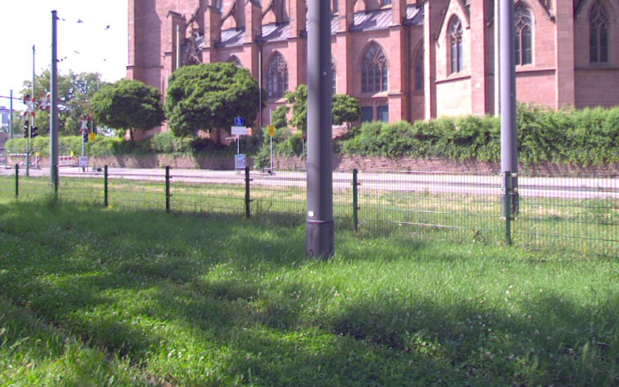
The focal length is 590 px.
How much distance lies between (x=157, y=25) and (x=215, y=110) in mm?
33715

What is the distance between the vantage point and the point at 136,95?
167 ft

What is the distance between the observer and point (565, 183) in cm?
2631

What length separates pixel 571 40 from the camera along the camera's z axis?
3369 cm

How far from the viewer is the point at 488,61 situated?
118ft

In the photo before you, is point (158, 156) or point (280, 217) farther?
point (158, 156)

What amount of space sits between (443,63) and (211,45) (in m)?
27.4

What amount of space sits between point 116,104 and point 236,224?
41.3 metres

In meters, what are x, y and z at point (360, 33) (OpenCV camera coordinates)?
(4.57, -13.85, 51.26)

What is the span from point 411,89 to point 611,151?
79.4 feet

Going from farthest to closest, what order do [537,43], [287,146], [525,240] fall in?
[287,146] → [537,43] → [525,240]

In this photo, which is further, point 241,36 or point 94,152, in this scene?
point 241,36

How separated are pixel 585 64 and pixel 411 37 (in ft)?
57.9

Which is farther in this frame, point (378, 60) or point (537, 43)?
point (378, 60)

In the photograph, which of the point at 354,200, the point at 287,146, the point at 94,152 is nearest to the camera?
the point at 354,200

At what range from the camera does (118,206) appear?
603 inches

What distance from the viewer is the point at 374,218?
459 inches

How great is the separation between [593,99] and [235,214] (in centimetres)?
2821

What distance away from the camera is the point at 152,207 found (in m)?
15.9

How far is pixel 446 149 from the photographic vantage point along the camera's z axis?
32.1 m

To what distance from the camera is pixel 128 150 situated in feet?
172

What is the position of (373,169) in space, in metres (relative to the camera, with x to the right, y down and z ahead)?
(3.86, -1.44, 35.38)

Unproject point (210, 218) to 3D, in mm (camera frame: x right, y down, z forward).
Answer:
(-2101, 506, 12555)
